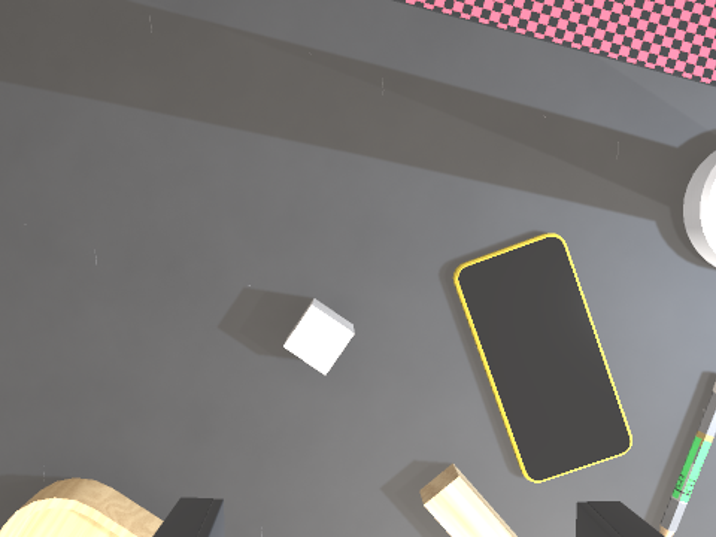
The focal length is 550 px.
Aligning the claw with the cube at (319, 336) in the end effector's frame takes 2.1 cm left and 0.3 cm up.
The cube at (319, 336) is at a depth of 34.2 cm.
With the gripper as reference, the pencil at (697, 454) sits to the right.
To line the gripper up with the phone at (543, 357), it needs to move 12.6 cm right.
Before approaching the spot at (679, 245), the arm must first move 21.5 cm right and 6.0 cm up.
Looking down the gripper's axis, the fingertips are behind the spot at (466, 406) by 25.1 cm.
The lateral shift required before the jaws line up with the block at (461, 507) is 7.2 cm right.
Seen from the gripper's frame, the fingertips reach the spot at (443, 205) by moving 6.1 cm right, 8.6 cm up and 24.8 cm forward.
